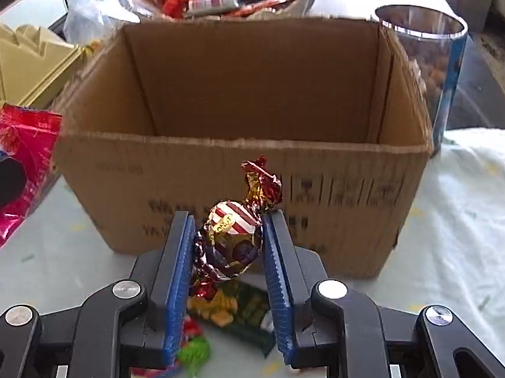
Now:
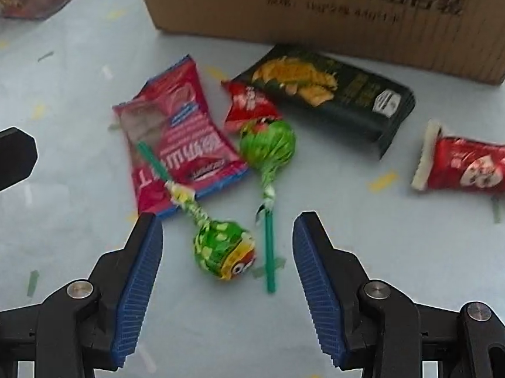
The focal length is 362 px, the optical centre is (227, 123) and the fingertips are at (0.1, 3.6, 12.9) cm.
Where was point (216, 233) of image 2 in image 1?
out of view
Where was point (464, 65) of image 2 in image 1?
[341, 270]
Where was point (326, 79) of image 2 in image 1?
[230, 303]
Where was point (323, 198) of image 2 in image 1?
out of view
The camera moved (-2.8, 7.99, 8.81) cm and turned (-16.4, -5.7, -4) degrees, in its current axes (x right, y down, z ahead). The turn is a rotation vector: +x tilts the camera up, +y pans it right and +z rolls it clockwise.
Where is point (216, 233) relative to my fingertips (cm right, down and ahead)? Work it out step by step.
In image 1: out of view, so can't triangulate
Depth: about 13.4 cm
Right of the camera = (x - centre x) * depth / focal length = (216 - 227) * 13.4 / 362 = -0.4 cm
Down from the camera = (y - centre y) * depth / focal length = (233 - 123) * 13.4 / 362 = 4.1 cm
Offset = (right, down, depth) - fingertips = (-0.4, 4.1, 13.4) - (0.1, 3.6, 12.9) = (-0.5, 0.5, 0.5) cm
Between the fingers? yes
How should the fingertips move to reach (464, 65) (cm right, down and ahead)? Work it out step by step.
In image 1: (341, 270)
Lens distortion: too large to triangulate
Depth: about 17.0 cm
Right of the camera: about 13.4 cm
Down from the camera: about -3.3 cm
Offset = (right, down, depth) - fingertips = (13.4, -3.3, 17.0) - (0.1, 3.6, 12.9) = (13.3, -6.9, 4.1) cm
Between the fingers? no
